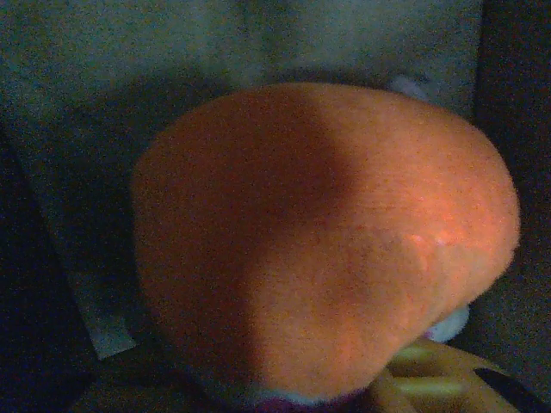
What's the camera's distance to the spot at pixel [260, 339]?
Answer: 56 mm, roughly.
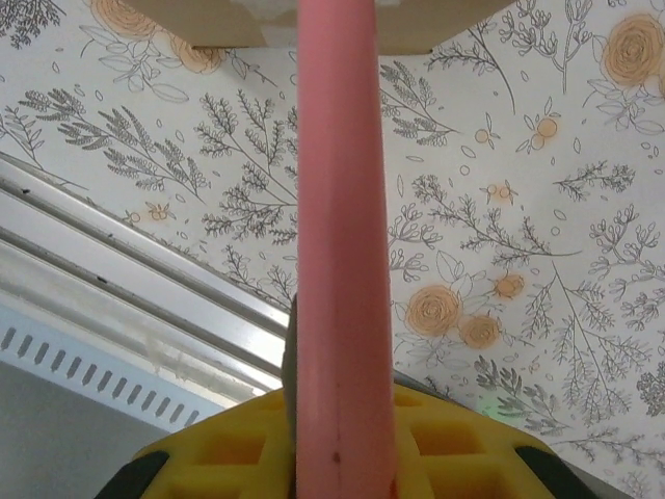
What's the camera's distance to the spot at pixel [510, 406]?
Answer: 317 mm, roughly.
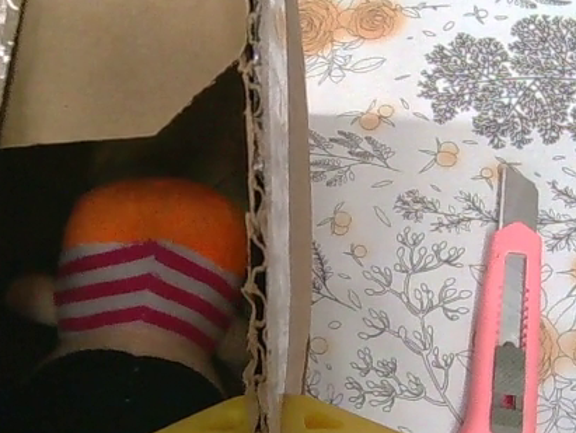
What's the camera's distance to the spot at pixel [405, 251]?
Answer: 296 mm, roughly.
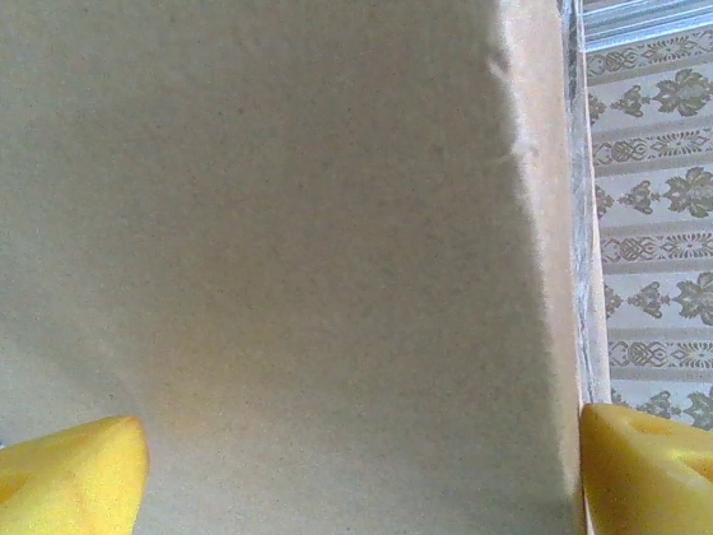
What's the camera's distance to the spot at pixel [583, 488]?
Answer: 89 mm, roughly.
